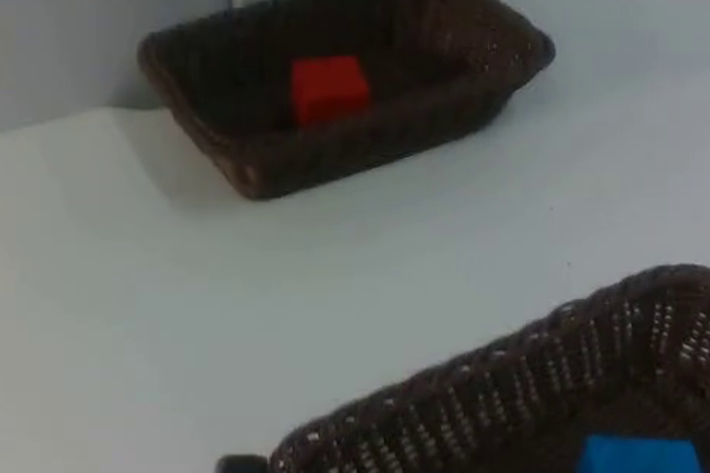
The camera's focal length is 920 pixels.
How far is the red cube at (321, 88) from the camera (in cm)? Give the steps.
True size ≈ 5.6 cm
Edges: (291, 96), (365, 78)
Apparent size = √((365 − 291)² + (96 − 78)²) = 76 px
Depth = focal length × true size ÷ apparent size = 920 × 5.6 ÷ 76 = 67.8 cm
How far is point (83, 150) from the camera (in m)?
0.770
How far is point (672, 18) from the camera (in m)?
0.866
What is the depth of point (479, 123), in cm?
73.6
